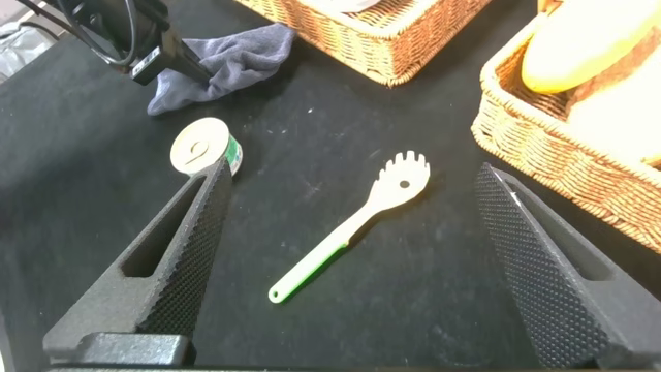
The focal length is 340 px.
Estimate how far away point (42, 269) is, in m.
0.363
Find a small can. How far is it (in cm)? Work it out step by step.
Location: (205, 144)
Edges: (171, 146), (241, 146)
Apparent size = 241 − 171 = 70 px
Actual size ≈ 7.2 cm
Depth = focal length × actual size / apparent size = 340 × 7.2 / 70 = 35.0 cm
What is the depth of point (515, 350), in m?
0.224
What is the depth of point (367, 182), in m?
0.309
